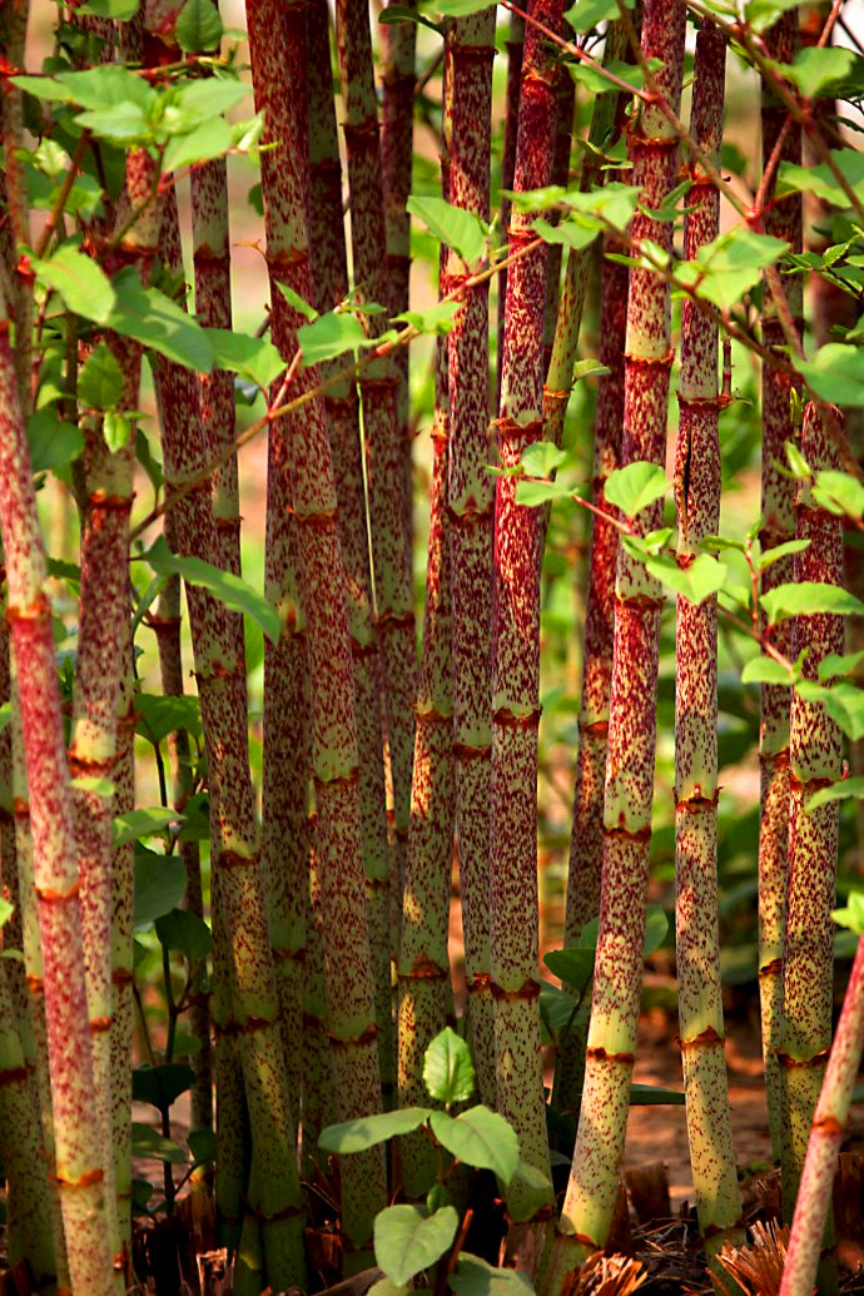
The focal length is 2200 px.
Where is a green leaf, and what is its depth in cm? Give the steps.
Pixel: (218, 586)
Edge pixels: (150, 549), (282, 624)
Apparent span = sqrt((282 - 150)^2 + (624 - 549)^2) = 152 px
Actual span ≈ 7.5 cm
Depth = focal length * actual span / apparent span = 2200 * 7.5 / 152 = 108.6 cm
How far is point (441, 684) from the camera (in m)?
1.383
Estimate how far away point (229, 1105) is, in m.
1.394
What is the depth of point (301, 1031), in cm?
145.7
